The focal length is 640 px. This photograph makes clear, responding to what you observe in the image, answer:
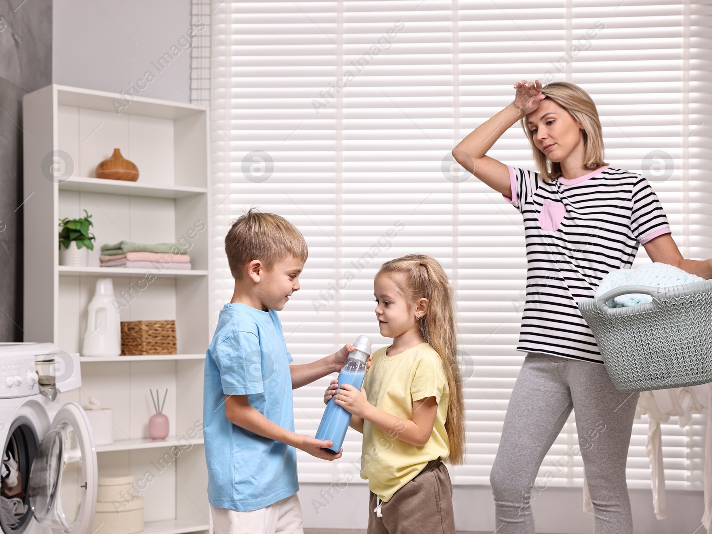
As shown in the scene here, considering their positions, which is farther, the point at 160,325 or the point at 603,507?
the point at 160,325

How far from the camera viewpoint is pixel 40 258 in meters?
2.40

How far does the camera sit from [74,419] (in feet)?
5.76

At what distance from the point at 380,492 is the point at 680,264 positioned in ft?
2.80

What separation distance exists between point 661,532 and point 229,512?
2105mm

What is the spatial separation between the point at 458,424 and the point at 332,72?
6.09 ft

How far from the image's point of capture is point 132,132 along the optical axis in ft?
9.17

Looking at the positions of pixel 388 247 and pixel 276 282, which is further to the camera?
pixel 388 247

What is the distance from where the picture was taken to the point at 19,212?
254 centimetres

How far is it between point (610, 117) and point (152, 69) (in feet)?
6.64

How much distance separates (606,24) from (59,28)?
7.88ft

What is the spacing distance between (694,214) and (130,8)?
264 cm

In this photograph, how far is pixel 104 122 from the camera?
272cm

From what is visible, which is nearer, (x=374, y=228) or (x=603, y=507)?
(x=603, y=507)

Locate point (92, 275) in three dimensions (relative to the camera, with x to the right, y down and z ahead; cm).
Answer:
(-106, 3, 259)

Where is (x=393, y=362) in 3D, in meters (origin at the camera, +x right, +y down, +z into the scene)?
(0.09, 0.22, 1.50)

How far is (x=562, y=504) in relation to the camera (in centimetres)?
268

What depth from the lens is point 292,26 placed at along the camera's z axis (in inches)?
114

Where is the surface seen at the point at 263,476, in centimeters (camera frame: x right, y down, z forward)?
(-18, 41, 127)

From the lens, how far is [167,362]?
2802mm

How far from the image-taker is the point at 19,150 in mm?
2552
